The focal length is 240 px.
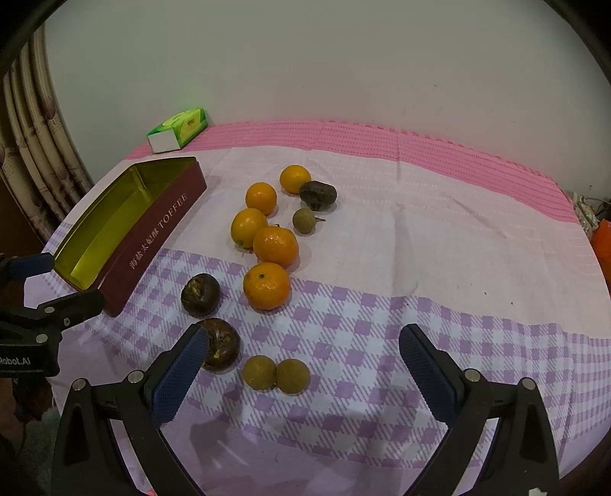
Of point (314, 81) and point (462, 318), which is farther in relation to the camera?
point (314, 81)

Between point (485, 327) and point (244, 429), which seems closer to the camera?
point (244, 429)

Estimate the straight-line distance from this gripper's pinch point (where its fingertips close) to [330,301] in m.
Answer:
0.07

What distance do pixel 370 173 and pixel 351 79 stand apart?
23.9 centimetres

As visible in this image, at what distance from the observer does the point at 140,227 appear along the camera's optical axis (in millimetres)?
210

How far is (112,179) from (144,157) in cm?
10.2

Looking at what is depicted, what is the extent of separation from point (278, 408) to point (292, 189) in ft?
0.76

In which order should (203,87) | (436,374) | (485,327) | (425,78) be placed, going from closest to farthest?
(436,374) < (485,327) < (425,78) < (203,87)

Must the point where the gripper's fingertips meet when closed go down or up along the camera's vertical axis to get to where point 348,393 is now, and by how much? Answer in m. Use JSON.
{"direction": "down", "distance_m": 0.060}

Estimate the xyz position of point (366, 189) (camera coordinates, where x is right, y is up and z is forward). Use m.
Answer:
(0.081, 0.088, 0.286)

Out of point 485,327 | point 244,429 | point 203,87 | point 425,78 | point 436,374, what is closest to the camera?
point 436,374

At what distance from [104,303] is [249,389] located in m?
0.17

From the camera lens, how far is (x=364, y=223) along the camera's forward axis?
24.9 centimetres

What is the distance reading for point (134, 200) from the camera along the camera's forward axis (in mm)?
322

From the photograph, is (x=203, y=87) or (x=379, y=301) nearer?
(x=379, y=301)

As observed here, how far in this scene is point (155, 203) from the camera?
8.85 inches

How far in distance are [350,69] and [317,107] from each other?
115 mm

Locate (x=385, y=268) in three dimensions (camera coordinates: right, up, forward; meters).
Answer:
(0.076, -0.009, 0.211)

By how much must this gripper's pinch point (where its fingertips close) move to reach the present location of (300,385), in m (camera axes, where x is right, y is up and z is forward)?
(-0.003, -0.048, 0.009)

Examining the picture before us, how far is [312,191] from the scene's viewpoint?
0.803ft

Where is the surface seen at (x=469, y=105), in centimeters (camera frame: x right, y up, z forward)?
(33.3, 30.7, 30.8)

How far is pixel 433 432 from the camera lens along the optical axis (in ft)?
0.38

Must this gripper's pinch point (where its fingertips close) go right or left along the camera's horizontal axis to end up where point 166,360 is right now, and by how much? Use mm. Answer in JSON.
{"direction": "left", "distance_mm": 53}

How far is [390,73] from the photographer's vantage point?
0.33 meters

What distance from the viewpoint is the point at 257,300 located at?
176mm

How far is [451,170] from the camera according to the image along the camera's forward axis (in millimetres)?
322

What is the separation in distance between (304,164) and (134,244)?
0.841 feet
